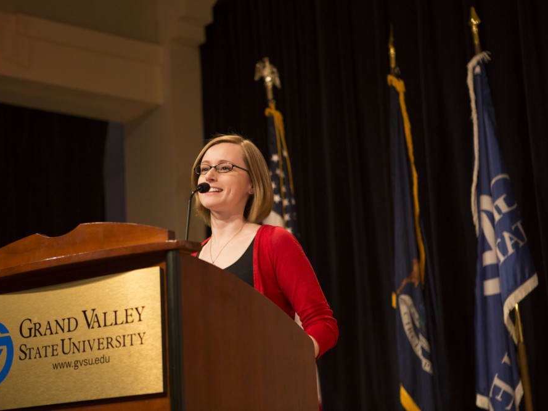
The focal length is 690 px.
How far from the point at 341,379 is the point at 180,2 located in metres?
3.32

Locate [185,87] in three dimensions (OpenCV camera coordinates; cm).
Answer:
(-75, -101, 581)

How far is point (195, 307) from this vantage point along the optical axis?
1163mm

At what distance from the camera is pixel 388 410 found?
166 inches

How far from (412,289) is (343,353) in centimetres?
81

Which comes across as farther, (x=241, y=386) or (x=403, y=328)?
(x=403, y=328)

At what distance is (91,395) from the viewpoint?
1152mm

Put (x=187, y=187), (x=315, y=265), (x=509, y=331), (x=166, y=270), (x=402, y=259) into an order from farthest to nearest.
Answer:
(x=187, y=187) > (x=315, y=265) > (x=402, y=259) > (x=509, y=331) > (x=166, y=270)

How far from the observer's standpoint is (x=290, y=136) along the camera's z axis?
512 cm

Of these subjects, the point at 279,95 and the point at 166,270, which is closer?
the point at 166,270

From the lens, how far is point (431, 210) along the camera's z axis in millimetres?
4030

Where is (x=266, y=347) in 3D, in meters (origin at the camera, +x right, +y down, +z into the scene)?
(-0.01, 0.28, 1.36)

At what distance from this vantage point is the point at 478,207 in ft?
12.2

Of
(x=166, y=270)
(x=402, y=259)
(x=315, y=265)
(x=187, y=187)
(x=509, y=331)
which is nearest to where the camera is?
(x=166, y=270)

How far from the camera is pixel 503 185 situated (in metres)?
3.50

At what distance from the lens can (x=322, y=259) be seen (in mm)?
4742

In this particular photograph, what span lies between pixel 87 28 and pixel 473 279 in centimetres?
358

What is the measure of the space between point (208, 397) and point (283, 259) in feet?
2.39

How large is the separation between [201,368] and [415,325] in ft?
9.53

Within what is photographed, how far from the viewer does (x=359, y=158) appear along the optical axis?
15.3ft

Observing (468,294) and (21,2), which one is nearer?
(468,294)

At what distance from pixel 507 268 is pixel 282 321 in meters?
2.26

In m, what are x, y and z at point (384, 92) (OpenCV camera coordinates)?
(0.72, -0.74, 4.51)
